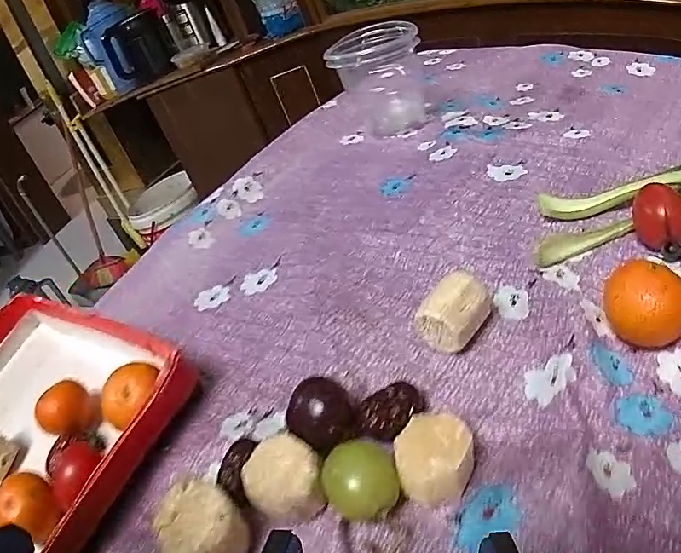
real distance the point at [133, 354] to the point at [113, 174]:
78.7 inches
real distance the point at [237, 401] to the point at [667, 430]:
7.3 inches
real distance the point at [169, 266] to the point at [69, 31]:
67.8 inches
